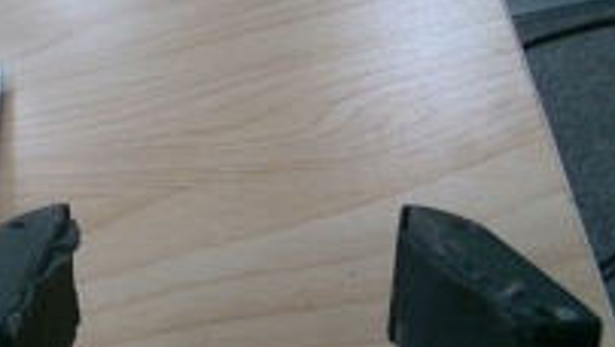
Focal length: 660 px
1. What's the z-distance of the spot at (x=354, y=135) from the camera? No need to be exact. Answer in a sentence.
I'd say 18 cm.
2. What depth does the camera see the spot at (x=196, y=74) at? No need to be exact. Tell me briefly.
21 cm from the camera.
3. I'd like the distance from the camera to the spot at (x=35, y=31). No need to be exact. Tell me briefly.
Roughly 26 cm from the viewpoint.
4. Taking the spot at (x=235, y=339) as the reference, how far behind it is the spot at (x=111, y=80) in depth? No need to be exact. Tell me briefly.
Looks like 8 cm.
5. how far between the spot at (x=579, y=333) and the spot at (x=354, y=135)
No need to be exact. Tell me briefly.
Around 11 cm, point to point.
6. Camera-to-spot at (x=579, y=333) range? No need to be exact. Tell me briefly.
Close to 7 cm.
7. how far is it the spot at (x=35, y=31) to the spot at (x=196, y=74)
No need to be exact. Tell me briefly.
Close to 9 cm.
